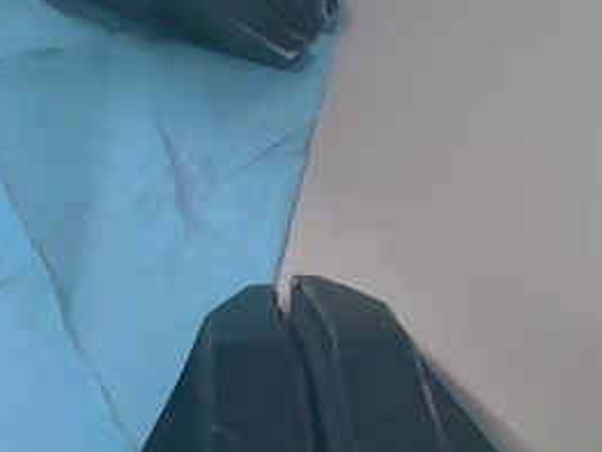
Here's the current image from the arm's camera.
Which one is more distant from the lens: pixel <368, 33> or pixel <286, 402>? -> pixel <368, 33>
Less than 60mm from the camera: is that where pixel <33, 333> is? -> no
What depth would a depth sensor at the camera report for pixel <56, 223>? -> ~108mm
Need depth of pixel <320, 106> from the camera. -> ~118mm
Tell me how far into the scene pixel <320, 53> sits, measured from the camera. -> ~121mm
